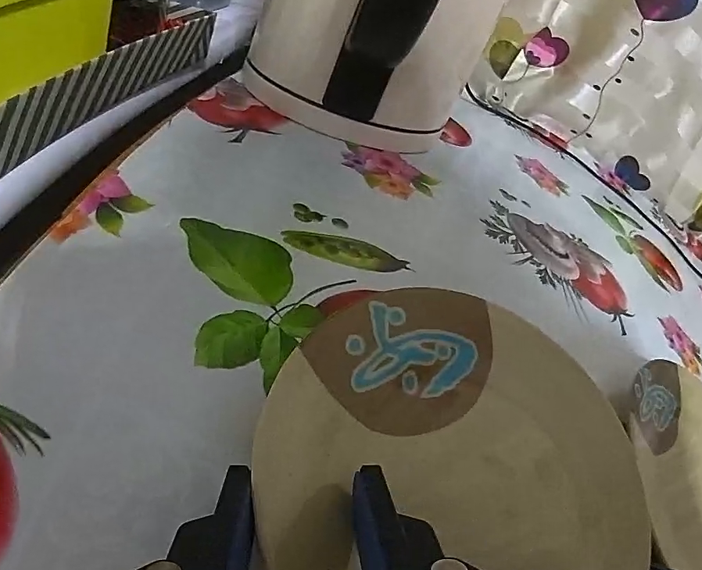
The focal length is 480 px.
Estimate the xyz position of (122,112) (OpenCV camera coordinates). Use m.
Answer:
(-0.125, -0.103, 0.240)

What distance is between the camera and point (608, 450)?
157 mm

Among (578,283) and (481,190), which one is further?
(481,190)

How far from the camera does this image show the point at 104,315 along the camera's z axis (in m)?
0.14

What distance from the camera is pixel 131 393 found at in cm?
12.7

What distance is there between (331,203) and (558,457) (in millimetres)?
148

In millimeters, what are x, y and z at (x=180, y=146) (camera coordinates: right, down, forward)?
(-80, -69, 216)

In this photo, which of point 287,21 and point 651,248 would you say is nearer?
point 287,21

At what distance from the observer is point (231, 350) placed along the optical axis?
0.15 m

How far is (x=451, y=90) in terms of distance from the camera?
0.28 metres

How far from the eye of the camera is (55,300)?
13.6 centimetres

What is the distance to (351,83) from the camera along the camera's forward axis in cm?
25.2

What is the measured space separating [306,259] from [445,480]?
0.10 m

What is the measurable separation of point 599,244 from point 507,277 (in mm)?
146

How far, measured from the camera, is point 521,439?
0.513 feet

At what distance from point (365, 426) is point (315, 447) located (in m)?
0.02

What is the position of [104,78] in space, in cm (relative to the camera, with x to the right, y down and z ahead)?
(-12.1, -11.1, 20.7)

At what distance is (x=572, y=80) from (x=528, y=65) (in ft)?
0.16

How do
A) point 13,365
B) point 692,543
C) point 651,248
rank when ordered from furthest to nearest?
point 651,248, point 692,543, point 13,365

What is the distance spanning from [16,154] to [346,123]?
0.580ft

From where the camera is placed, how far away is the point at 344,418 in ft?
0.44

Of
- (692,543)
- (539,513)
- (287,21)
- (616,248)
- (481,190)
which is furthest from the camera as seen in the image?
(616,248)

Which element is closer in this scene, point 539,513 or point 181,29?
point 539,513
